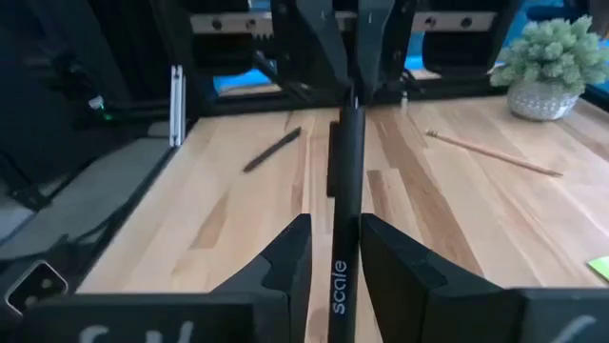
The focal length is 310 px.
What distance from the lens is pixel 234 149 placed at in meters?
0.52

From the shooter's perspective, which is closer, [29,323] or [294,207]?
[29,323]

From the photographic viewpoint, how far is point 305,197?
39.7cm

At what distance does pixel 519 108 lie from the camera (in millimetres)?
496

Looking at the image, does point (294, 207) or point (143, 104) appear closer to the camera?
point (294, 207)

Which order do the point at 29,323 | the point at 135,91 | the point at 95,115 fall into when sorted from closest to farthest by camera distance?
the point at 29,323 < the point at 95,115 < the point at 135,91

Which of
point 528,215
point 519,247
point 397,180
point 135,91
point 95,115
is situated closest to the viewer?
point 519,247

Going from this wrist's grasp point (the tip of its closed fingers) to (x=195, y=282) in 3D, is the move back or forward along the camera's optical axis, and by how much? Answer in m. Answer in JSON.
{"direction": "forward", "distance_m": 0.195}

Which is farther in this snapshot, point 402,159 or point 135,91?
point 135,91

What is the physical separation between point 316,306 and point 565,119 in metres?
0.50

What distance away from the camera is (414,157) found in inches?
17.54

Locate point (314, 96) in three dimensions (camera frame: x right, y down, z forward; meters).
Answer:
(0.007, -0.149, 0.616)

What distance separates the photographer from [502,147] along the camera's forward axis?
0.45 meters

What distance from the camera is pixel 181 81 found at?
56.8 centimetres

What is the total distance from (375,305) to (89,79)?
74.7 cm

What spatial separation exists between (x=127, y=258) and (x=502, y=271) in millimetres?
384

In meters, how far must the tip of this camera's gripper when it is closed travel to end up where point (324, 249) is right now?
0.22

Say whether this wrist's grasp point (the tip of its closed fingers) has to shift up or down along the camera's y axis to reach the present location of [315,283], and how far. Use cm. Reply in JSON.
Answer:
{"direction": "down", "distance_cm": 8.7}

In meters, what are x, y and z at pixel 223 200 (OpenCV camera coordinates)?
(-0.116, 0.038, 0.407)

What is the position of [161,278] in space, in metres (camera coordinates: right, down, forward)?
(-0.152, 0.109, 0.312)

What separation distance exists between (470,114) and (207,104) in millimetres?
495

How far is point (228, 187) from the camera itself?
430mm

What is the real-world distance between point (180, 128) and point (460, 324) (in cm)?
58.0

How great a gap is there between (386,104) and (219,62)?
475mm

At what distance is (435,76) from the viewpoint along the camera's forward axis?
25.91 inches

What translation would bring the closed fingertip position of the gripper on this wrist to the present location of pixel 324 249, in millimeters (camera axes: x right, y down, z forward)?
(3, 63, 215)

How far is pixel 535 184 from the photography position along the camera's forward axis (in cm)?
37.3
